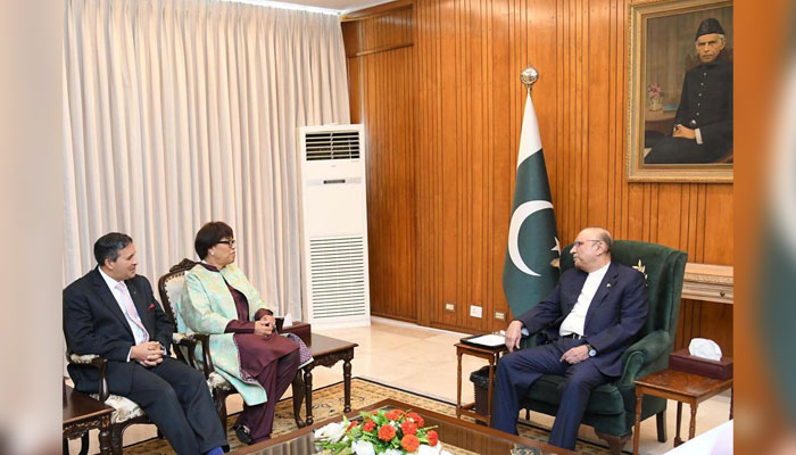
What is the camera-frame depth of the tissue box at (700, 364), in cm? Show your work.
Opposite edges: (669, 358), (733, 370)
Real span across the view ≈ 31.2 cm
Span in pixels = sqrt((733 - 669)^2 + (370 - 358)^2) = 65 px
Focal length ≈ 700 px
Depth = focal length * real span / span in pixels = 700 * 31.2 / 65 = 336.0 cm
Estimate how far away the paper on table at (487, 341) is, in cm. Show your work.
Opposite edges: (465, 340), (505, 340)
Real span across the view ≈ 22.6 cm
Span in pixels = 505 - 465 = 40 px
Depth = focal length * real span / span in pixels = 700 * 22.6 / 40 = 395.5 cm
